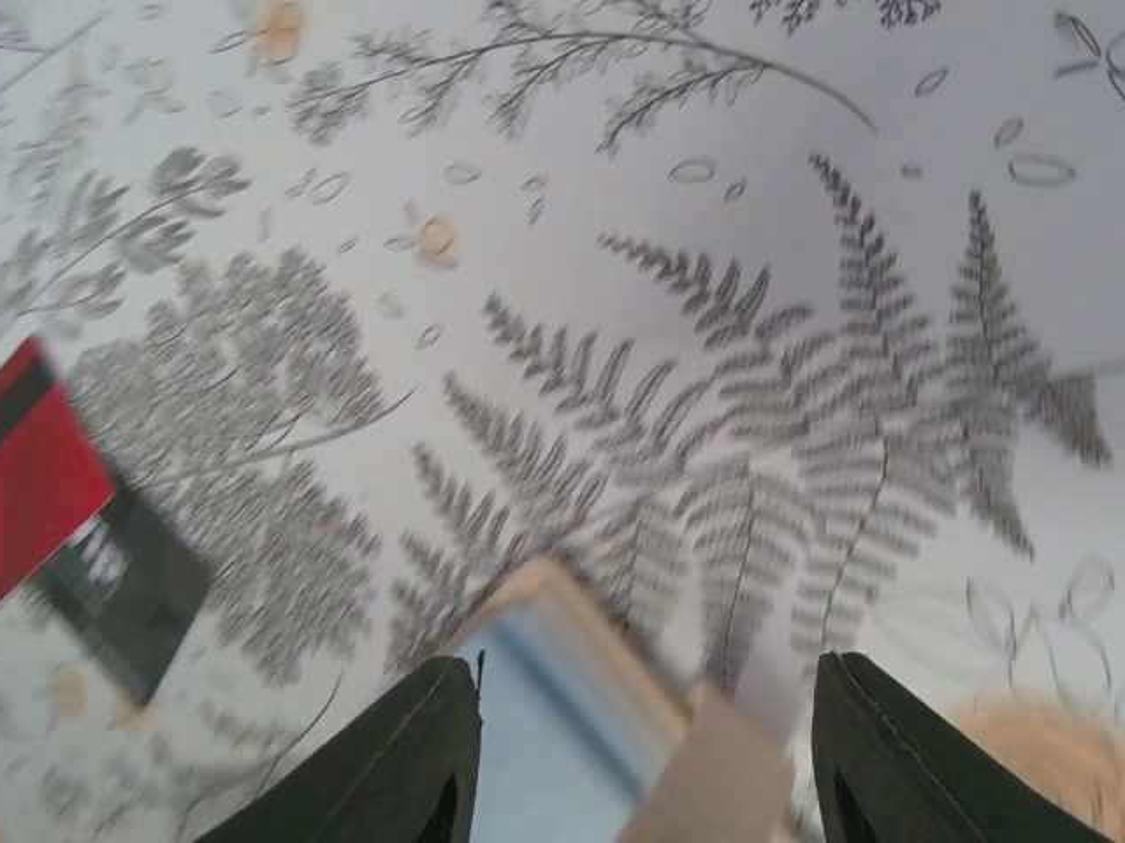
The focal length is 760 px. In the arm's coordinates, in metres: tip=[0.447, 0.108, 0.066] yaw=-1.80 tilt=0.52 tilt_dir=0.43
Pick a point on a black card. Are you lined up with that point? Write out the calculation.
Black card: at (125, 580)
Going straight down, the gripper lands at: (753, 593)
Offset right in the picture ~ -0.175 m
Offset up in the picture ~ -0.009 m
Picture right, in the arm's axes = (cos(yaw), sin(yaw)) = (cos(-1.80), sin(-1.80)) = (-0.227, -0.974)
Picture up, in the arm's axes = (-sin(yaw), cos(yaw)) = (0.974, -0.227)
Move = offset right * picture right + offset up * picture up = -0.175 * (-0.227, -0.974) + (-0.009) * (0.974, -0.227) = (0.031, 0.172) m
Target = tip + move = (0.447, 0.108) + (0.031, 0.172) = (0.478, 0.280) m
Length of the move = sqrt(0.031**2 + 0.172**2) = 0.175 m
Lined up (within 0.02 m)? 0.175 >= 0.02, so no
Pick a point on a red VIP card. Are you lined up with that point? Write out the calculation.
Red VIP card: at (7, 483)
Going straight down, the gripper lands at: (753, 593)
Offset right in the picture ~ -0.222 m
Offset up in the picture ~ 0.016 m
Picture right, in the arm's axes = (cos(yaw), sin(yaw)) = (cos(-1.80), sin(-1.80)) = (-0.227, -0.974)
Picture up, in the arm's axes = (-sin(yaw), cos(yaw)) = (0.974, -0.227)
Move = offset right * picture right + offset up * picture up = -0.222 * (-0.227, -0.974) + 0.016 * (0.974, -0.227) = (0.066, 0.213) m
Target = tip + move = (0.447, 0.108) + (0.066, 0.213) = (0.513, 0.321) m
Length of the move = sqrt(0.066**2 + 0.213**2) = 0.223 m
Lined up (within 0.02 m)? 0.223 >= 0.02, so no
